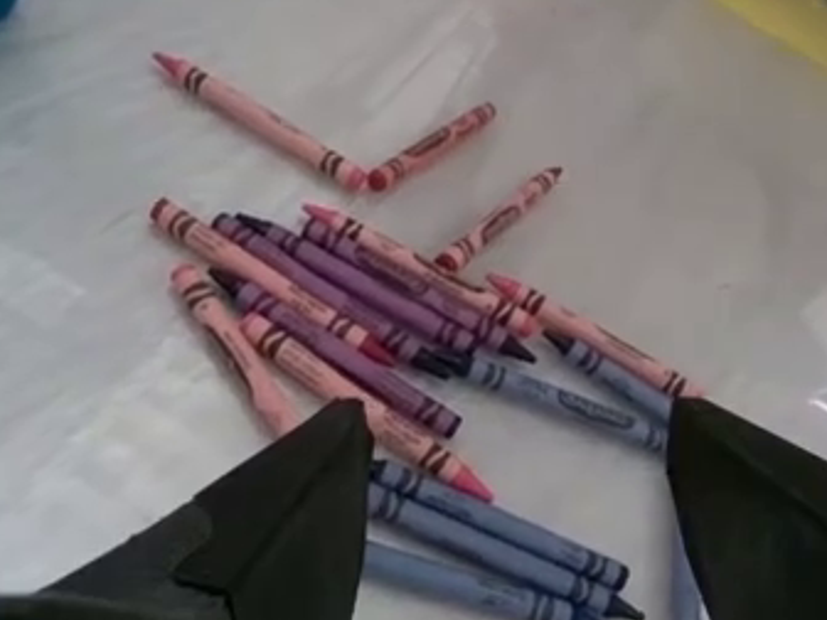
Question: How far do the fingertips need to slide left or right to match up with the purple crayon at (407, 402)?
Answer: 2.2 centimeters to the left

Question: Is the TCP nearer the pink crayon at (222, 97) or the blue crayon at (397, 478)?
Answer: The blue crayon

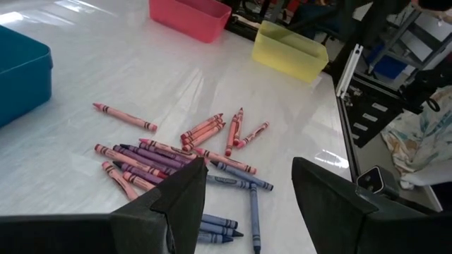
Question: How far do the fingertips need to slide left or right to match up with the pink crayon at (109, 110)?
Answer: 17.4 centimeters to the left

